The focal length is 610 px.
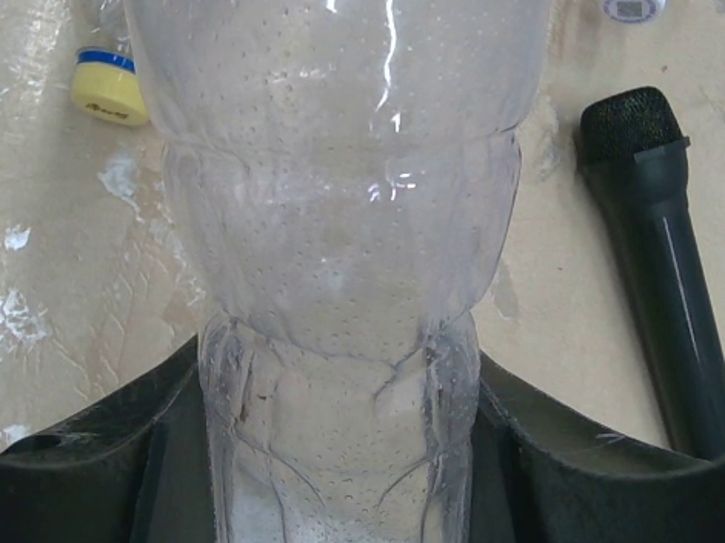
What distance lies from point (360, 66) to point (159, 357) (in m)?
0.212

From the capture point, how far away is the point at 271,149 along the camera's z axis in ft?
0.222

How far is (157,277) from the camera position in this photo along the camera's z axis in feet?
0.822

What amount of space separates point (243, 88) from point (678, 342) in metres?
0.302

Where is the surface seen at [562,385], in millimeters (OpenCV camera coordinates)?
(102, 58, 315)

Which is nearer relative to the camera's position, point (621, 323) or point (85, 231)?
point (85, 231)

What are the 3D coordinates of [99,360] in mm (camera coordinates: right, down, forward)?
(-107, 36, 241)

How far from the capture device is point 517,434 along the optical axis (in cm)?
8.0

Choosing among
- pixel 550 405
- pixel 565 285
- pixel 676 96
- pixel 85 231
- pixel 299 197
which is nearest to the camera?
pixel 299 197

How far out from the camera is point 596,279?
32.5 cm

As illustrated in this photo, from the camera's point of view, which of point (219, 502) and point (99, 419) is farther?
point (219, 502)

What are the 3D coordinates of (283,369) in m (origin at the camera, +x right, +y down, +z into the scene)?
(-0.010, 0.013, 0.080)

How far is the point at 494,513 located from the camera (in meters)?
0.081

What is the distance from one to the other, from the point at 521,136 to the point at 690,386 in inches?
6.03

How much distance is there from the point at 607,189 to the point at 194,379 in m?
0.256

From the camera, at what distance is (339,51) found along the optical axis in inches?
2.45

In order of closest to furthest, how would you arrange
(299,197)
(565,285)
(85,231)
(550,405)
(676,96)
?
(299,197) → (550,405) → (85,231) → (565,285) → (676,96)

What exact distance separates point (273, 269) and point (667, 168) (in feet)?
0.877

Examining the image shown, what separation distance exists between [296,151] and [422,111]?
0.048 feet

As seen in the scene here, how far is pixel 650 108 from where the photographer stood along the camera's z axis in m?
0.292

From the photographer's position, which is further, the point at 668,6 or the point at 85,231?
the point at 668,6

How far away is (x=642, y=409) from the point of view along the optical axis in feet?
1.087

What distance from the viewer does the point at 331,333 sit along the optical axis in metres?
0.077
